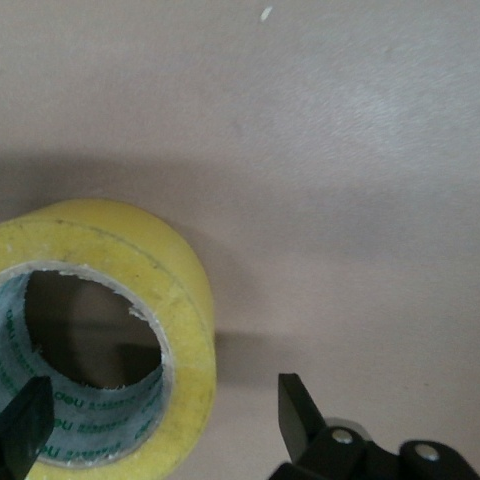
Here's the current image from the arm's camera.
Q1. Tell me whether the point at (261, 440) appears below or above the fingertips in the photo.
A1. Below.

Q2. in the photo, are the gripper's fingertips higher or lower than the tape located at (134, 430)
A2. Higher.

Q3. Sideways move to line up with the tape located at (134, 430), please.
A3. Left: 12mm.

